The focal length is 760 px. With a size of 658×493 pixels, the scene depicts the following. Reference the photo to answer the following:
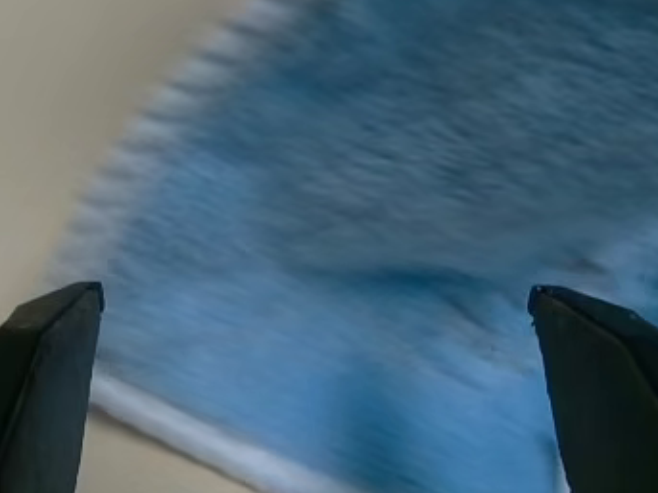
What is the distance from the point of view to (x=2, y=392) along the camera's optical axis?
0.280ft

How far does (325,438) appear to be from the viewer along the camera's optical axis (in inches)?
7.34

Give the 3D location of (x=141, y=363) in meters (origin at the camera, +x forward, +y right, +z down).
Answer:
(0.185, -0.046, 0.029)

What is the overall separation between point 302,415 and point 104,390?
4.9cm

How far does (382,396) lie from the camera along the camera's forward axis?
0.19 metres

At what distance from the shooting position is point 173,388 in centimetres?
18.4

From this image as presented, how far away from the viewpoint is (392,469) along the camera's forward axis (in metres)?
0.19

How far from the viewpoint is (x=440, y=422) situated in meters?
0.19

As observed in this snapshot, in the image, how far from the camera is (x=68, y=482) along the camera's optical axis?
0.10 meters

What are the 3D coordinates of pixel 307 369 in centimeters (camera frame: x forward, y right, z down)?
(19.1, -0.5, 3.1)

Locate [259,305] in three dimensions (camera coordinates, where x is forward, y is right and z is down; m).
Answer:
(0.191, -0.017, 0.015)

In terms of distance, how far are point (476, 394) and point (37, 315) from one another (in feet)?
0.41

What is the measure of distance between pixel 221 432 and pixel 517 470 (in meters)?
0.07

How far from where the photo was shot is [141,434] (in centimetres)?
18.2

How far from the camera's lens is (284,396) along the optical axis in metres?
0.19
